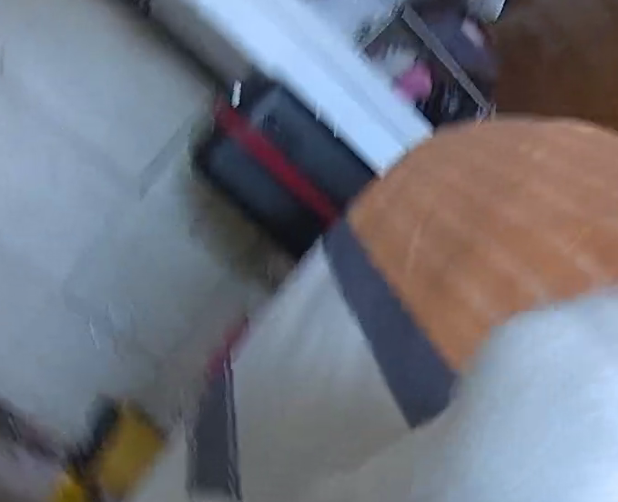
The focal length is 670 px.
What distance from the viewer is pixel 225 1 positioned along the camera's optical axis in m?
1.143

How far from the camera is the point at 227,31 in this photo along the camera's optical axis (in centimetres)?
118.6

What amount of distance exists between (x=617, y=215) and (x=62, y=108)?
1.635 m

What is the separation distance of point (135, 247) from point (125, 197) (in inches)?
5.34

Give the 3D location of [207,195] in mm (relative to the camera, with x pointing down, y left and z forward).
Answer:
(-156, 276, 1838)

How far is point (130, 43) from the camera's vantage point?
172.6cm

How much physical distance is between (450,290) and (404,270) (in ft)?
0.198

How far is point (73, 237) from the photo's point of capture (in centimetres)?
173.5

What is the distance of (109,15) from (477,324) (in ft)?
5.421

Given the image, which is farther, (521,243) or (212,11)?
(212,11)

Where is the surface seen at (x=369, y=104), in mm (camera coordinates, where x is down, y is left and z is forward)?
(-271, -104, 1231)

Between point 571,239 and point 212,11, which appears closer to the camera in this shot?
point 571,239

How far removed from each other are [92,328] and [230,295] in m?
0.395

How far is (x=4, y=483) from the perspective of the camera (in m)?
1.828

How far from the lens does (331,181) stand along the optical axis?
1.069 metres

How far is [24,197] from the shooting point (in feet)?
5.515

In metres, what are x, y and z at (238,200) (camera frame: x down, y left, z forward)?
(-0.081, 0.113, 1.074)

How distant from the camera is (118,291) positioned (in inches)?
70.25

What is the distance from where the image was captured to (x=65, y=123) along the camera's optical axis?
169.4 centimetres

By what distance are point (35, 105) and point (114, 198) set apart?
1.113 ft
